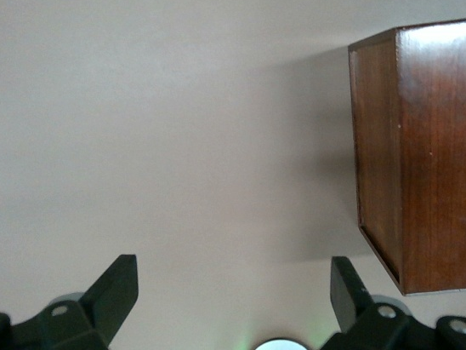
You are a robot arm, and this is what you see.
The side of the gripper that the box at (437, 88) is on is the right.
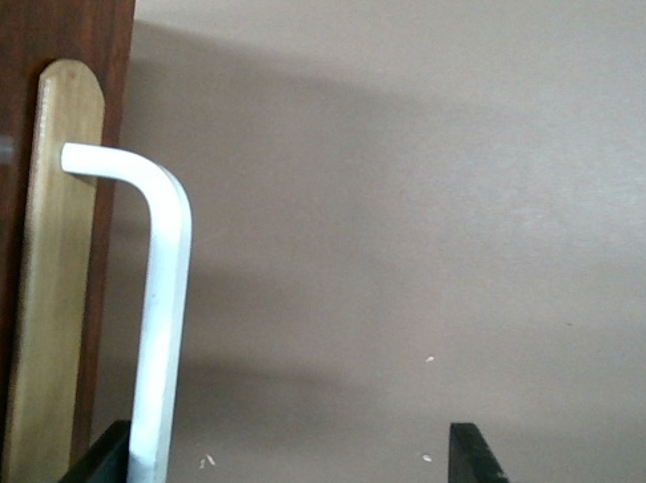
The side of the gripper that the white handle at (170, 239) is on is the left.
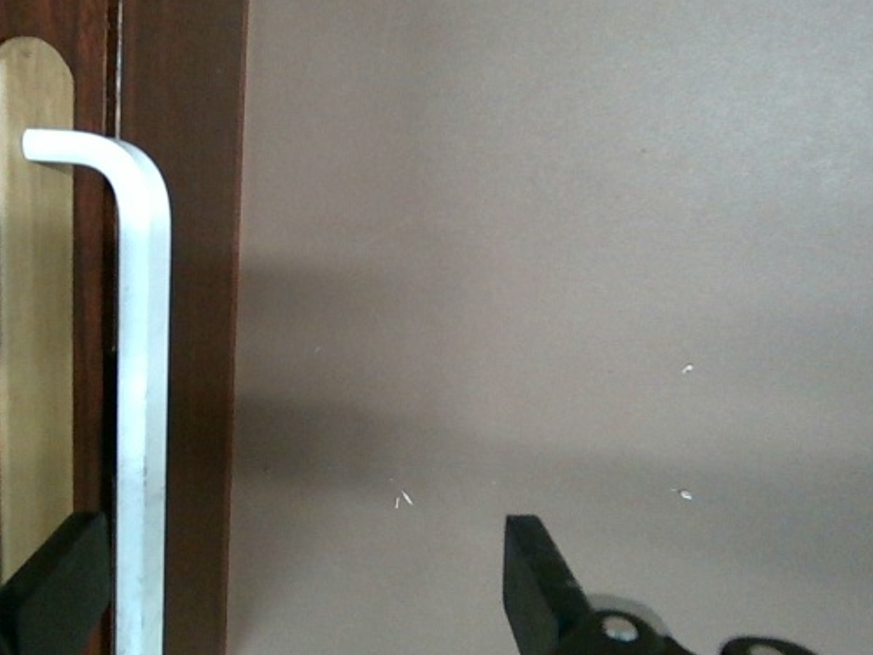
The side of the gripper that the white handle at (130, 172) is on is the left.
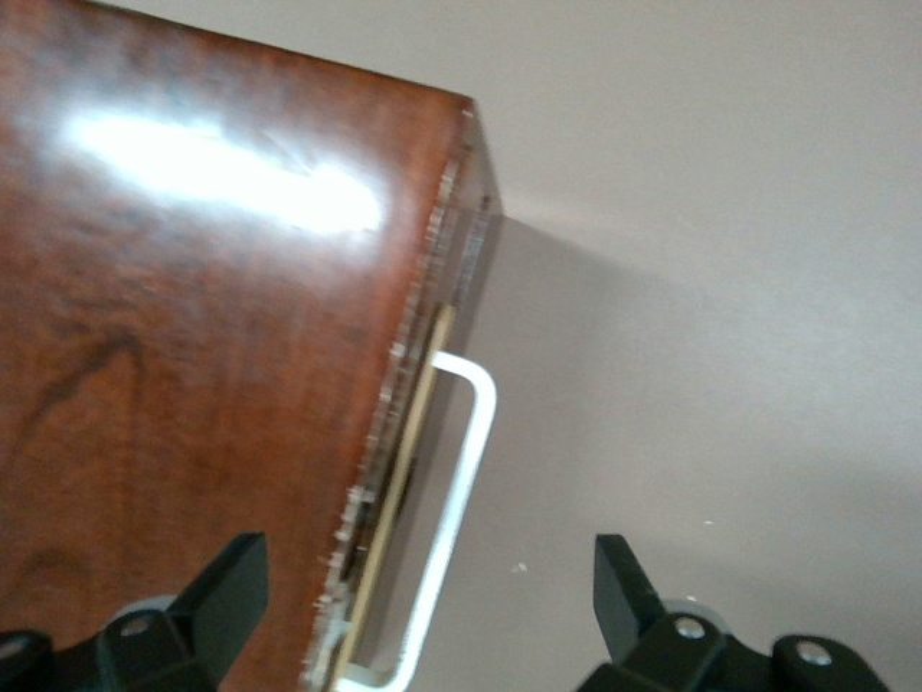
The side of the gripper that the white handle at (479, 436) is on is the right.
